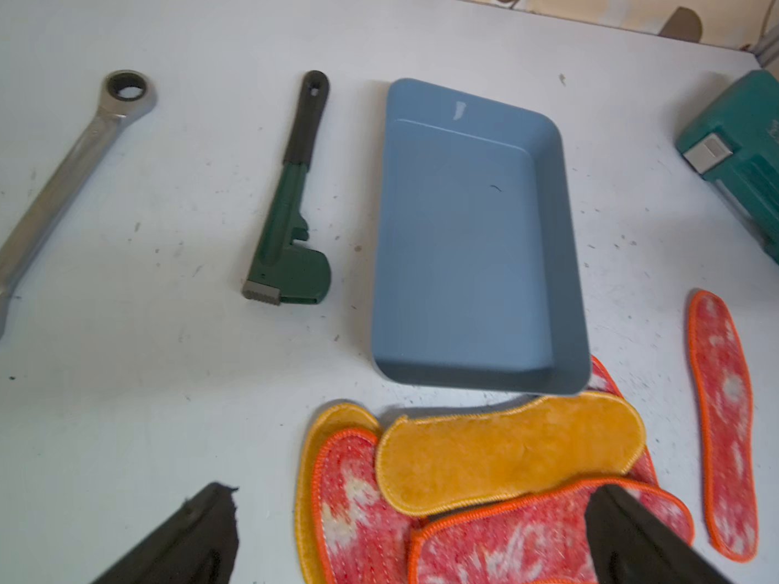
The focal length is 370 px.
(1) I'm teleoperating. How do I nudge the gripper in its own frame to get to the green pipe wrench seen at (290, 210) (cm)?
Solution: left 10.2 cm, up 0.8 cm, forward 23.9 cm
(2) Must the end effector translate rightward to align with the storage box seen at (471, 238)? Reply YES or NO.
Solution: YES
(3) The silver ratchet wrench seen at (38, 210): how far above or below the gripper axis, as the wrist camera sees it (cm)?
Solution: up 1.8 cm
(4) how much to nudge the hand left or right for the silver ratchet wrench seen at (38, 210)
(in cm)
Solution: left 27.1 cm
(5) How far must the end effector move forward until its tips are level with the storage box seen at (471, 238) (cm)?
Solution: 28.2 cm
(6) Along the gripper's axis, how far is the silver ratchet wrench seen at (38, 210) ahead of the jaws (cm)?
Solution: 20.0 cm
